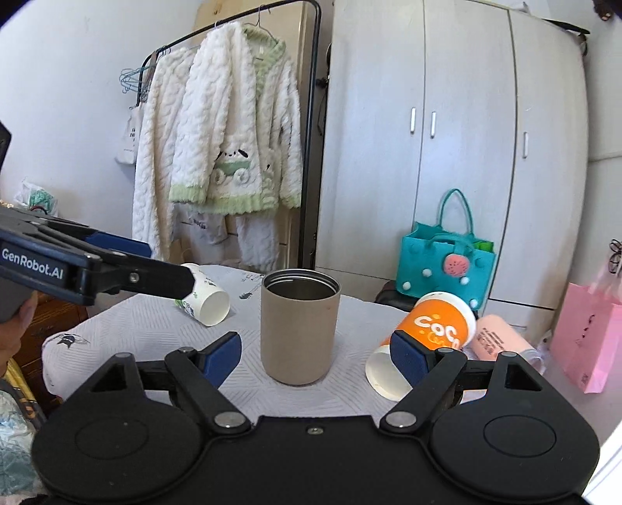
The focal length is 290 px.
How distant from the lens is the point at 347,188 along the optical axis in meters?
1.007

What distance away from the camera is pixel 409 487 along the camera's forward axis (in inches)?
1.43

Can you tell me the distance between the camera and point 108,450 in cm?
3.7

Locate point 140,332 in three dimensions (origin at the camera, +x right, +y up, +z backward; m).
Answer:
(-0.226, -0.080, -0.324)

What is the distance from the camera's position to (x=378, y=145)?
0.922 m

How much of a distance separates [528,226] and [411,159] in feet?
1.640

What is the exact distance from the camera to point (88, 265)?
0.086m

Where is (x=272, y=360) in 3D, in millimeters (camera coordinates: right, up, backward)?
(-40, -87, -272)

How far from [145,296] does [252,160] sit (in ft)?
1.744

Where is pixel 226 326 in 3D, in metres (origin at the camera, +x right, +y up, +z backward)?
(-0.115, -0.072, -0.367)

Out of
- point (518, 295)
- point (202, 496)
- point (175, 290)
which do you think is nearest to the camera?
point (202, 496)

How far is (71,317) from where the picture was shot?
2.531 feet

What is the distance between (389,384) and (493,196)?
2.877ft

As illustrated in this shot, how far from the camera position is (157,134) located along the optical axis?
813 mm

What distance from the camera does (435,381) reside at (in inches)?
2.91

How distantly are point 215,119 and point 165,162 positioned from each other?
0.319 m

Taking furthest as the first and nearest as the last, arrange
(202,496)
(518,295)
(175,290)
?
(518,295), (175,290), (202,496)

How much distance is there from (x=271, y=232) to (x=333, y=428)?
1.136 metres

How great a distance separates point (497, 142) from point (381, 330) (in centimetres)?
84.7

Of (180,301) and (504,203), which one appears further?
(504,203)

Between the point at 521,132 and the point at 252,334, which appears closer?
the point at 252,334

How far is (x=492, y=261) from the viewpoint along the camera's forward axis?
721 millimetres

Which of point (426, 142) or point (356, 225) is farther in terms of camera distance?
point (356, 225)
